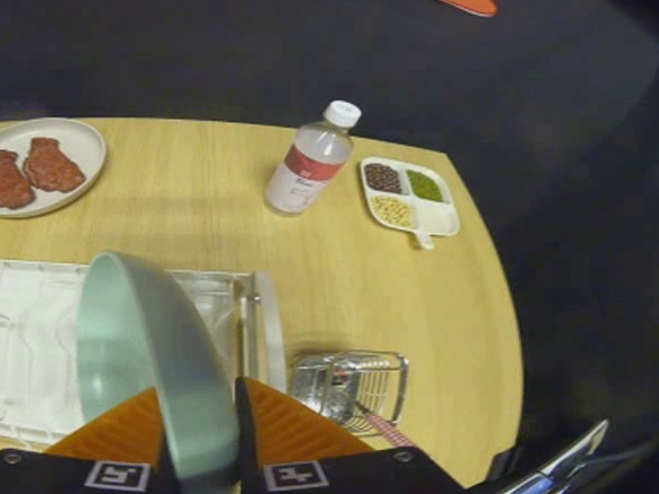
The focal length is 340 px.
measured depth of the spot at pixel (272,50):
18.9 inches
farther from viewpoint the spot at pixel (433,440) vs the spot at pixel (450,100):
the spot at pixel (450,100)
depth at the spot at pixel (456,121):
27.6 inches
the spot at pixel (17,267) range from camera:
10.3 inches
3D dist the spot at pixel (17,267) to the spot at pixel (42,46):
14.0 inches
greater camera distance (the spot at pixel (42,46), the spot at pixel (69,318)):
the spot at pixel (42,46)
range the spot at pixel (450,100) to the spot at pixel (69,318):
29.6 inches
